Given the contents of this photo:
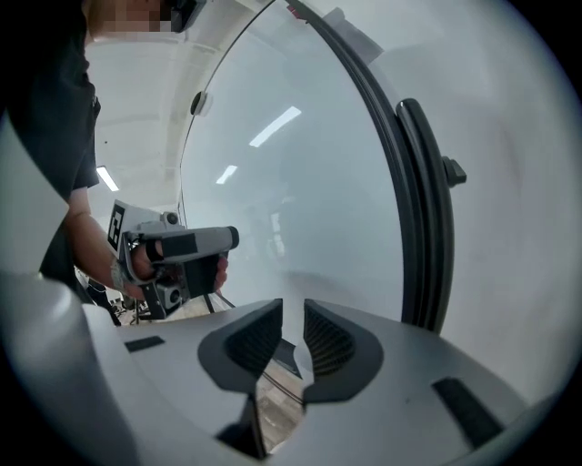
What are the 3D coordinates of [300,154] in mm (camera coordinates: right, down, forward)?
(10, -98, 159)

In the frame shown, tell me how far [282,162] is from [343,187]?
9.9 cm

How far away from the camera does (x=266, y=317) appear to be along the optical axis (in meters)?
0.079

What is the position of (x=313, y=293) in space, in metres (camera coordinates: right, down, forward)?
(0.028, 0.085, 0.181)

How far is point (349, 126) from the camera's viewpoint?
0.113 m

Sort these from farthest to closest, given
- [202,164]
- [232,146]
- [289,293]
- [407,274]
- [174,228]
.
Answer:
[202,164] > [232,146] > [289,293] > [174,228] > [407,274]

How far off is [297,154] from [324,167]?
45mm

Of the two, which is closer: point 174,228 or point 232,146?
point 174,228

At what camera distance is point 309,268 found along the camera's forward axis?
0.584ft

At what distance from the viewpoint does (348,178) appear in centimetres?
12.6

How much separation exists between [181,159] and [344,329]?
1277 millimetres

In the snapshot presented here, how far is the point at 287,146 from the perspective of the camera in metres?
0.170

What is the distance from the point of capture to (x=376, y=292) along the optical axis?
12.2cm

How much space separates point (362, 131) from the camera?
10.6cm

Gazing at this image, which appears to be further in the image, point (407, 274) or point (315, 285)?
point (315, 285)

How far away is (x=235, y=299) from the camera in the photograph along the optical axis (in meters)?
0.386

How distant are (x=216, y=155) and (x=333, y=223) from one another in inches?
14.97
